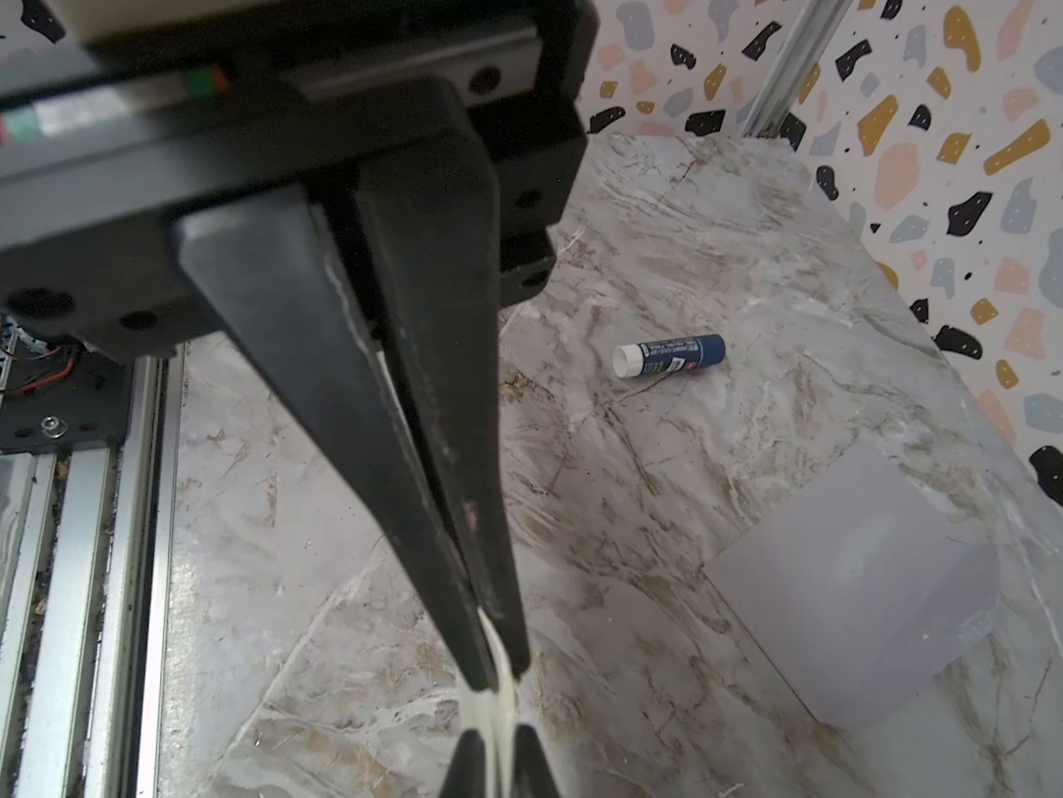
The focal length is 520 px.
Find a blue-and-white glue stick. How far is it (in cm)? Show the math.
Position in the image: (647, 358)
Edges: (611, 363), (724, 348)
Apparent size = √((724 − 611)² + (363 − 348)²) = 114 px
Physical size ≈ 10.2 cm
Depth = focal length × physical size / apparent size = 520 × 10.2 / 114 = 46.5 cm
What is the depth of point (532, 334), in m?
0.454
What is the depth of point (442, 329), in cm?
7.8
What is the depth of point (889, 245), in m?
0.598
